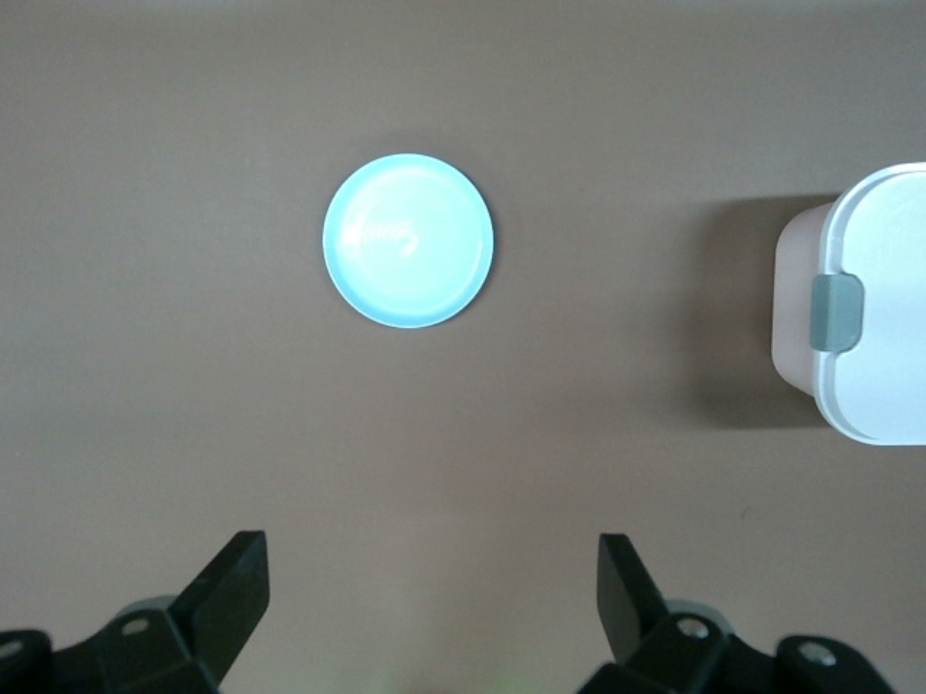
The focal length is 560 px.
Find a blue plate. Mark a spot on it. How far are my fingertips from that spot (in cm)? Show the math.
Where the fingertips would meet: pixel (432, 565), depth ≈ 16.4 cm
Blue plate: pixel (407, 239), depth ≈ 61.5 cm
Forward = object depth - fingertip depth = 61.5 - 16.4 = 45.1 cm
Right of the fingertips ≈ -5.6 cm
Down from the fingertips ≈ -18.7 cm
Total distance = sqrt(forward^2 + right^2 + down^2) = sqrt(45.1^2 + (-5.6)^2 + (-18.7)^2) = 49.1 cm
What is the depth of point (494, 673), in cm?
70.2
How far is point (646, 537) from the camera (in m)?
0.666
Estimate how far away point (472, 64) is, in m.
0.592
